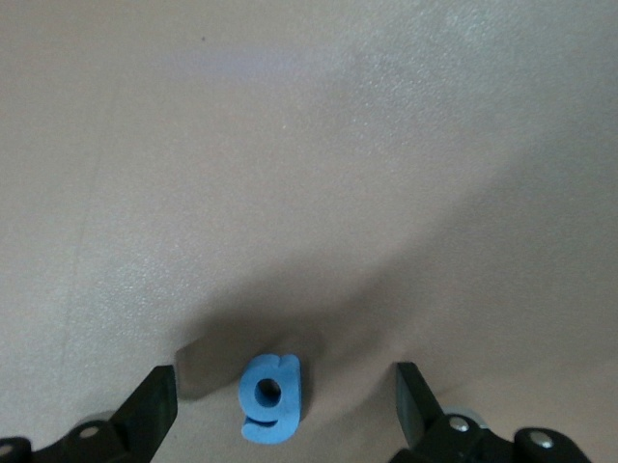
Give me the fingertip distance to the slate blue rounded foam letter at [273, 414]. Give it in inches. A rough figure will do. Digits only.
1
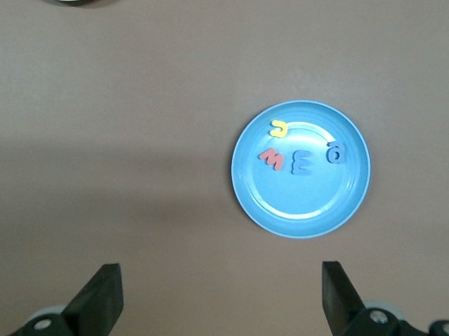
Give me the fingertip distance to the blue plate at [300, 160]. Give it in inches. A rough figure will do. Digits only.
14
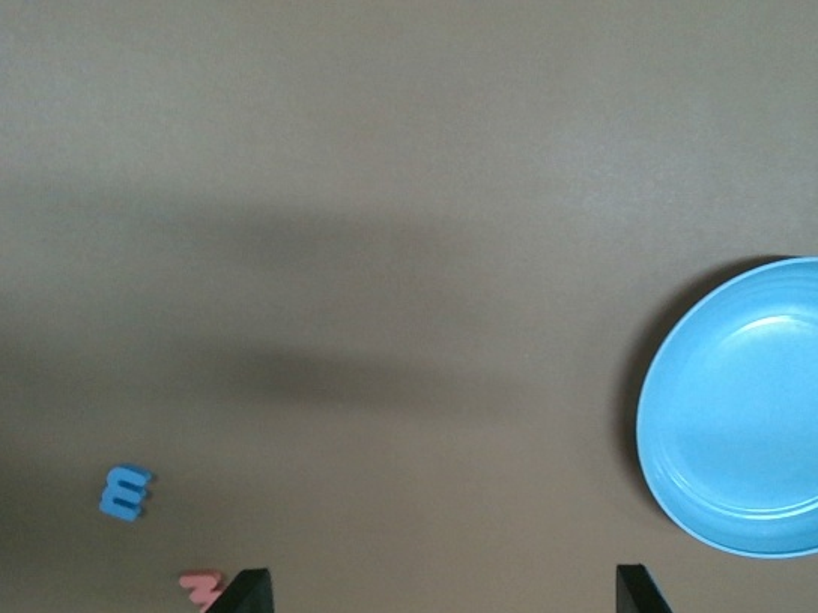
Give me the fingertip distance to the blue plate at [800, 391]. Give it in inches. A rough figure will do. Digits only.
12
